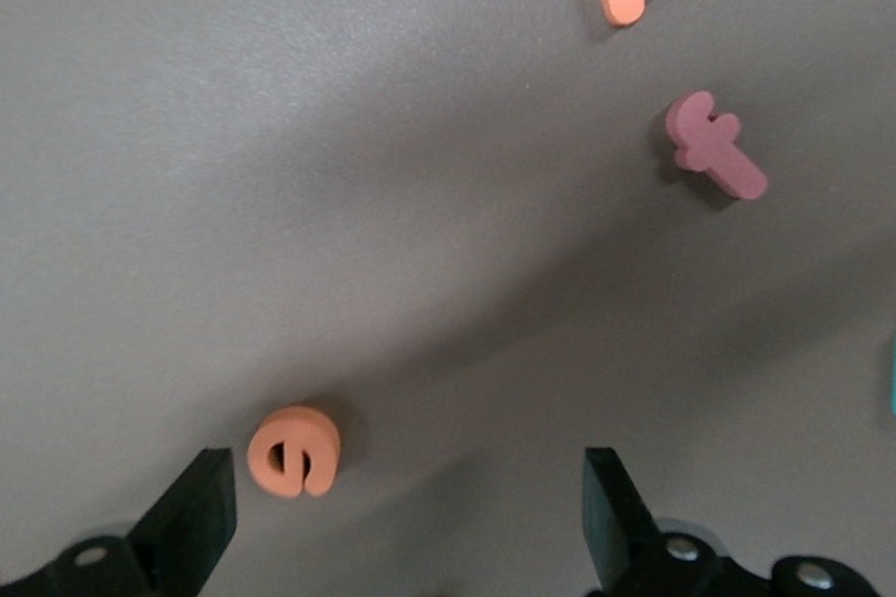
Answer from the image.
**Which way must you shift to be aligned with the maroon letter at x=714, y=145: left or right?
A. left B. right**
B

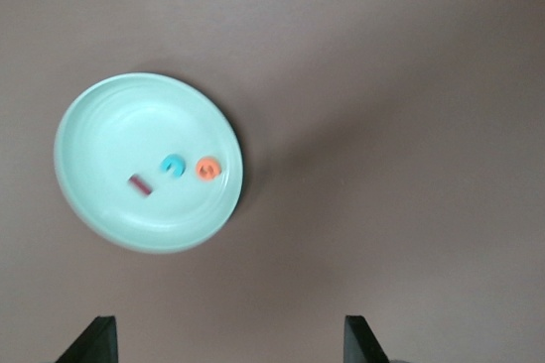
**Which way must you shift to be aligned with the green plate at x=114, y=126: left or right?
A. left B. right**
A

